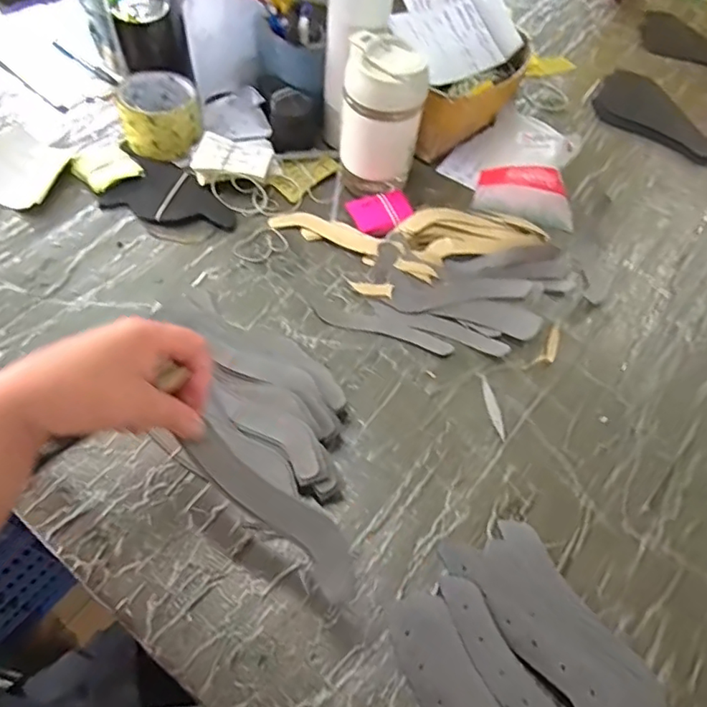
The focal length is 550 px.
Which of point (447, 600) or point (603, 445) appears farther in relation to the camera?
point (603, 445)

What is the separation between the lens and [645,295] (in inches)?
23.18

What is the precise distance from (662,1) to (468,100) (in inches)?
22.21

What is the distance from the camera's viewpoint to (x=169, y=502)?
43.7cm

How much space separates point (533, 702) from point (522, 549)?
0.10m

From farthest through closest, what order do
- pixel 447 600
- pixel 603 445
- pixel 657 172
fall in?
pixel 657 172, pixel 603 445, pixel 447 600

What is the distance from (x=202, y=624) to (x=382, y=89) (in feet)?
1.59

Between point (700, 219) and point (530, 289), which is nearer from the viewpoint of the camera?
point (530, 289)

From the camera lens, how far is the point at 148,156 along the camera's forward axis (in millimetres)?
626

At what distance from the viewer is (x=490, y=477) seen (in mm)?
470

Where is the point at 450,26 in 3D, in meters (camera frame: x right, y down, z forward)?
(0.120, -0.403, 0.676)

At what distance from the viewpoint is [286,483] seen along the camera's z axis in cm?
43.6

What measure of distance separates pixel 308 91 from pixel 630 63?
514mm

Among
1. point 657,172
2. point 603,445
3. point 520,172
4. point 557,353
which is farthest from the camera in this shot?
point 657,172

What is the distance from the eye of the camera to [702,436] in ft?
1.66

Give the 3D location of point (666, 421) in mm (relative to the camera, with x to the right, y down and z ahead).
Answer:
(293, 63, 512)

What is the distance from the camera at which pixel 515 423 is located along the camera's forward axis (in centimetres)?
49.8

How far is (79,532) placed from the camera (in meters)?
0.42

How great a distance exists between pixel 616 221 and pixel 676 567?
39.8cm

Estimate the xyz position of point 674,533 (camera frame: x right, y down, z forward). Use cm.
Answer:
(26.8, 15.0, 45.7)

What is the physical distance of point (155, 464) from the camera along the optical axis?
45.4cm

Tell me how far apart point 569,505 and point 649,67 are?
71.3 centimetres

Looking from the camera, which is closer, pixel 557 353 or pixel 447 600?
pixel 447 600
